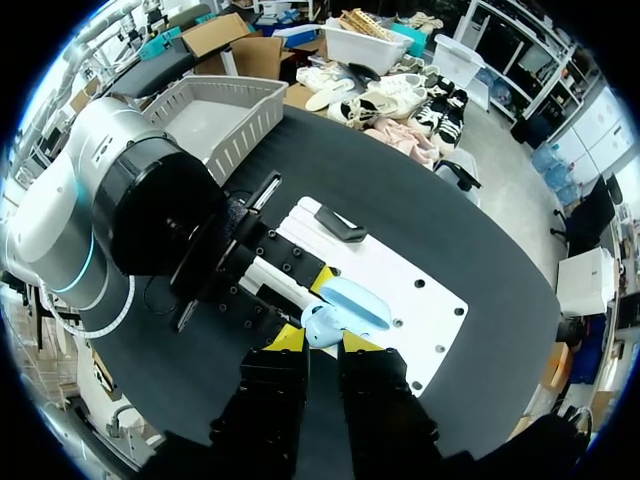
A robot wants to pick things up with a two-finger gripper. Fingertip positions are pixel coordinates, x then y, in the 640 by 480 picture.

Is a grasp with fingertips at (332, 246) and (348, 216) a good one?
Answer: Yes

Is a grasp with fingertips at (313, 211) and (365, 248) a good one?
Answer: Yes

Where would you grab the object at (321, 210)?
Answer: [[329, 243], [346, 218]]

